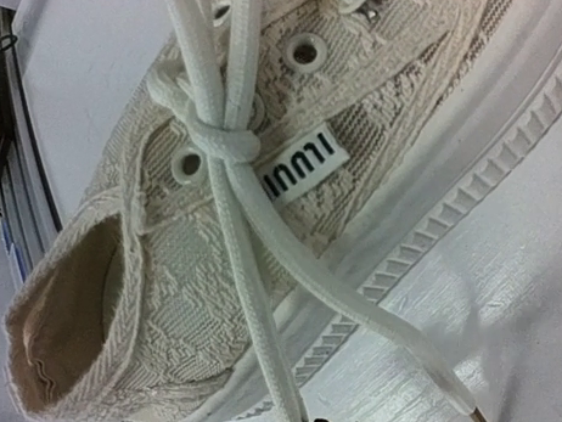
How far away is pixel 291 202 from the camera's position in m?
0.076

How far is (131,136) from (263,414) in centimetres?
11.7

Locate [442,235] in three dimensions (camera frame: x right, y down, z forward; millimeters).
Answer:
(43, 6, 107)

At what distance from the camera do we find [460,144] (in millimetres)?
76

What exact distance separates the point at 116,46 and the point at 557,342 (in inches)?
10.66

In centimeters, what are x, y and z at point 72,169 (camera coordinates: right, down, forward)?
(-14.6, -2.9, 26.9)

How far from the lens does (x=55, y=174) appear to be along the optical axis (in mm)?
290

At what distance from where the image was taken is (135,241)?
8.4 cm

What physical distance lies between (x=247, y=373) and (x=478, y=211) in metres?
0.075

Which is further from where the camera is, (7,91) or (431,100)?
(7,91)

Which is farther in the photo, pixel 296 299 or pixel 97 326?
pixel 97 326

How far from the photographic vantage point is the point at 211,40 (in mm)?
73

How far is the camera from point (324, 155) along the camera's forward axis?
7.3 centimetres

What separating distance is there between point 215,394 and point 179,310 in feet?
0.100

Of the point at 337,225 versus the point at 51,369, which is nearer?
the point at 337,225

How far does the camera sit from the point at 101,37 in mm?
256

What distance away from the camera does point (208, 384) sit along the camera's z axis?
9.6cm

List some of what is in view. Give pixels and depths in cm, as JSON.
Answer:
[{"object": "simple knot", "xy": [224, 144], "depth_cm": 7.2}, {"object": "shoe", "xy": [412, 88], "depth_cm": 7.1}]
